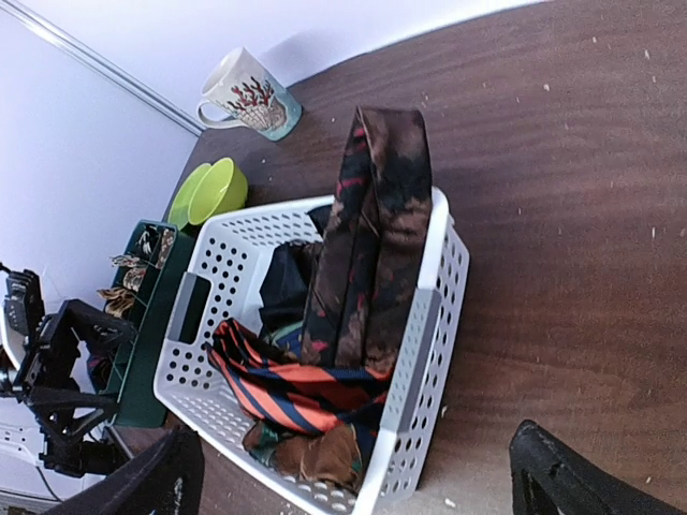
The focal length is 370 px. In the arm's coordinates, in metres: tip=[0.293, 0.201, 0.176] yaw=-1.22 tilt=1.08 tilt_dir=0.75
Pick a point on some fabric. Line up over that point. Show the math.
Fabric: pixel (376, 235)
Where the gripper would land: (502, 439)
Gap right in the image ~ -0.030 m
Gap up in the image ~ 0.119 m
Image right, in the arm's axes = (cos(yaw), sin(yaw)) = (cos(-1.22), sin(-1.22)) = (0.344, -0.939)
Image up, in the arm's axes = (-sin(yaw), cos(yaw)) = (0.939, 0.344)
Move = gap right * image right + gap up * image up = -0.030 * (0.344, -0.939) + 0.119 * (0.939, 0.344) = (0.101, 0.069) m
New position = tip + move = (0.293, 0.201) + (0.101, 0.069) = (0.394, 0.270) m
Distance to move = sqrt(0.101**2 + 0.069**2) = 0.122 m
Lined up already (within 0.02 m)? 0.122 >= 0.02, so no
